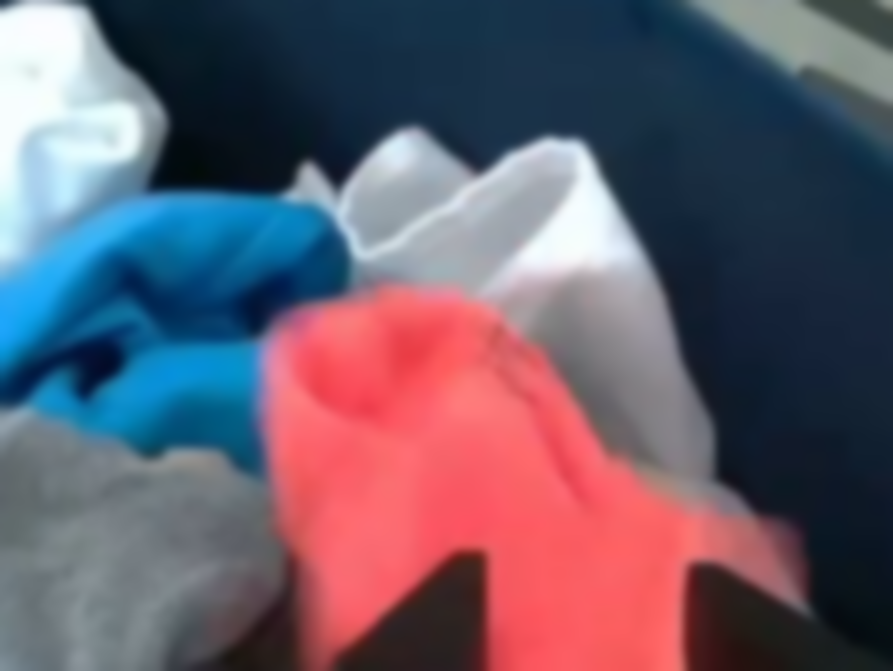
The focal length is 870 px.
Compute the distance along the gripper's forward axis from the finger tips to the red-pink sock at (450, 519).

0.024 metres

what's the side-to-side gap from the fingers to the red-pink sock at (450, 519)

Left 0.019 metres

